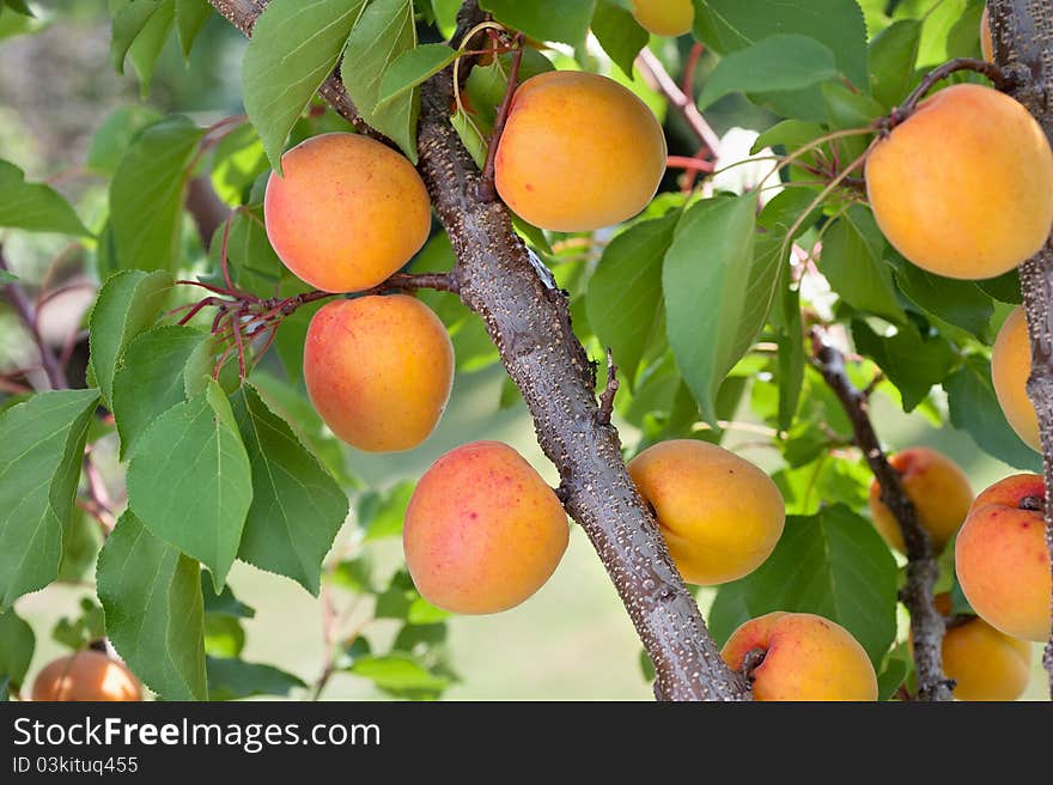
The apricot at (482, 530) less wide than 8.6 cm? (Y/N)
Y
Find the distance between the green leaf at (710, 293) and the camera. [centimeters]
47.8 cm
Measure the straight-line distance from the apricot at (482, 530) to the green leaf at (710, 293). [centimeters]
11.2 cm
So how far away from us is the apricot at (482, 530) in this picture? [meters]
0.542 m
